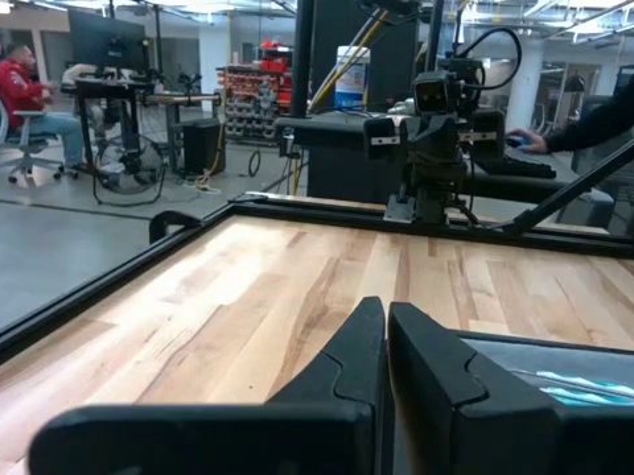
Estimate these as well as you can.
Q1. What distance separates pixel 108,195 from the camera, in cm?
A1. 338.0 cm.

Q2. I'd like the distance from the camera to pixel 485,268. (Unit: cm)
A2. 60.0 cm.

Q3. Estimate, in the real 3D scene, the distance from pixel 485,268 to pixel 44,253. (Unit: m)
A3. 2.478 m.

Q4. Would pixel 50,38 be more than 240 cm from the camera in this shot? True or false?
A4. True.

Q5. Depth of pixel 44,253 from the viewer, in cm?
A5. 239.5 cm.

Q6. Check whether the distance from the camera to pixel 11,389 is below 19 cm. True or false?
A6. False.

